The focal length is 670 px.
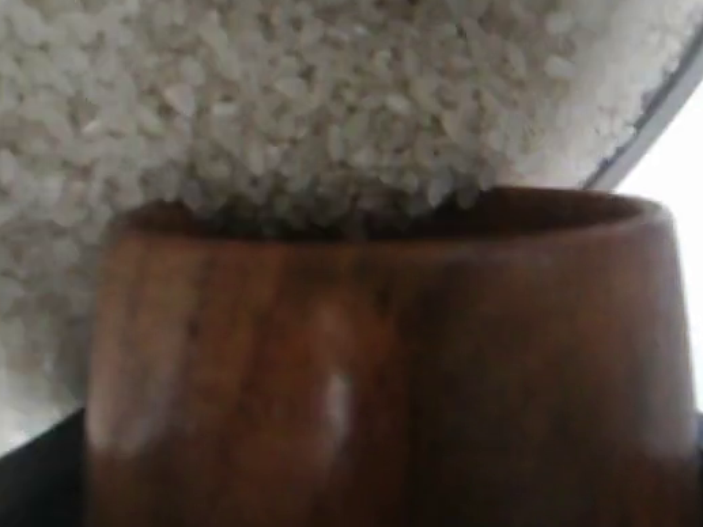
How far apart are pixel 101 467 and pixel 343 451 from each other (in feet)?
0.105

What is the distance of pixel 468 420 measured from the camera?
0.063 m

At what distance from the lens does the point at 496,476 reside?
64mm

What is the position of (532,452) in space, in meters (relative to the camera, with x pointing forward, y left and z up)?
(0.065, -0.018, -0.018)

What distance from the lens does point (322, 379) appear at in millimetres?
63

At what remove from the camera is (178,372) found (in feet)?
0.222

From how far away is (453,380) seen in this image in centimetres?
6.3

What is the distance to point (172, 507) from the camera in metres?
0.068

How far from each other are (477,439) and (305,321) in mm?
20

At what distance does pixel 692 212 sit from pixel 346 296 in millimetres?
217

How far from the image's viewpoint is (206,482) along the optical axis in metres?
0.066

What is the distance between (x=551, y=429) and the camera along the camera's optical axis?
0.066 m

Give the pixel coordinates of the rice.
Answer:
(216, 72)

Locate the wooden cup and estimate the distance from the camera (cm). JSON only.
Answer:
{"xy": [393, 398], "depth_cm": 6.3}

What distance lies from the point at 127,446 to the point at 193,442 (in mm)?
10

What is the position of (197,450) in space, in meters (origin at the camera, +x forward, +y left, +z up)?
(0.067, 0.015, -0.018)
